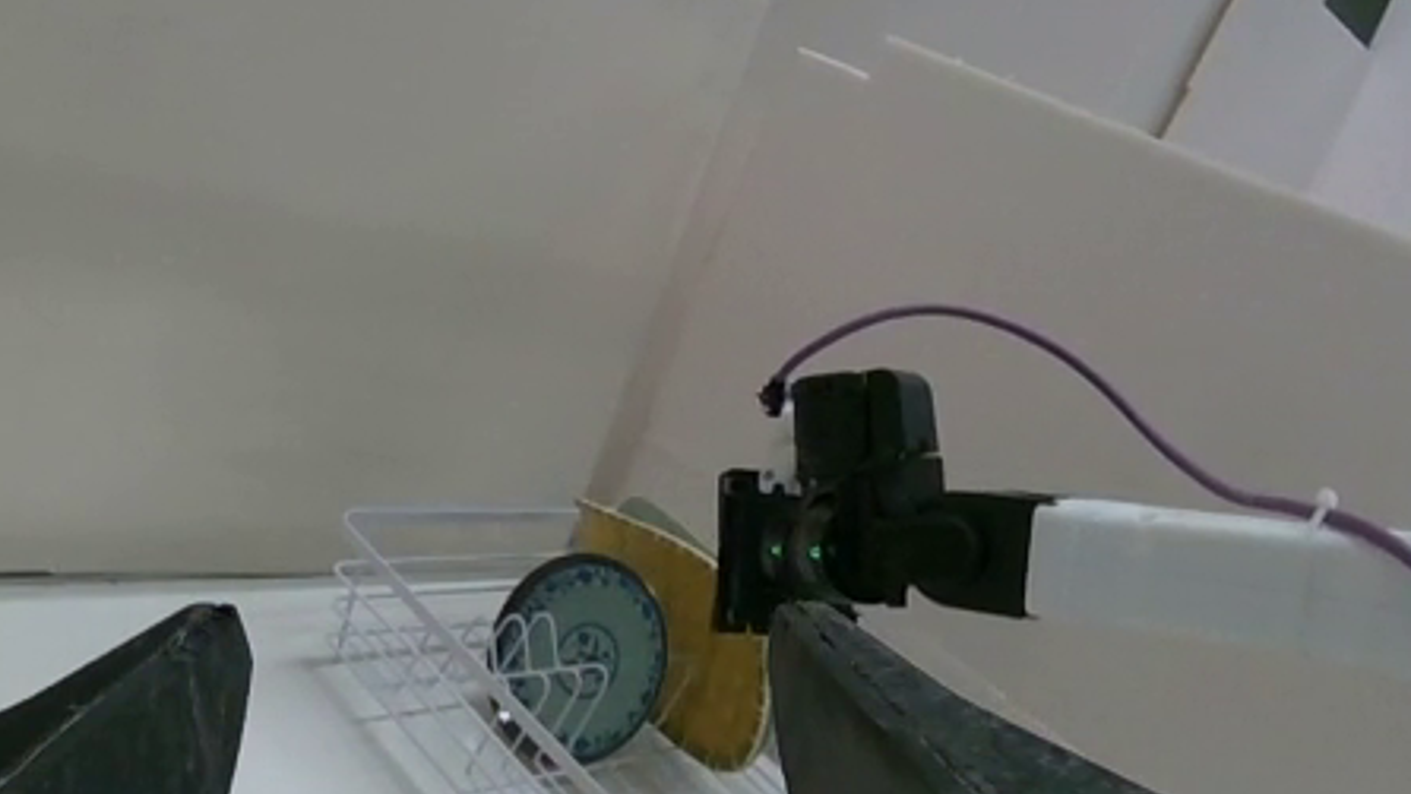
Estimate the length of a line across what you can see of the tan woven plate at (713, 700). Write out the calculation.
Physical size ≈ 19.9 cm
Opposite edges: (636, 520), (749, 764)
Size in pixels = √((749 − 636)² + (764 − 520)²) = 269 px
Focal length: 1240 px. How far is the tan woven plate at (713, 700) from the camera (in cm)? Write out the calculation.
Depth = focal length × physical size ÷ size in pixels = 1240 × 19.9 ÷ 269 = 91.7 cm
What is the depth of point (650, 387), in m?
1.175
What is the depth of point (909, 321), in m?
0.982
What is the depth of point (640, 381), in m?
1.170
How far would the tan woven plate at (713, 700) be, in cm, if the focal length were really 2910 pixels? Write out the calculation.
Depth = focal length × physical size ÷ size in pixels = 2910 × 19.9 ÷ 269 = 215.3 cm
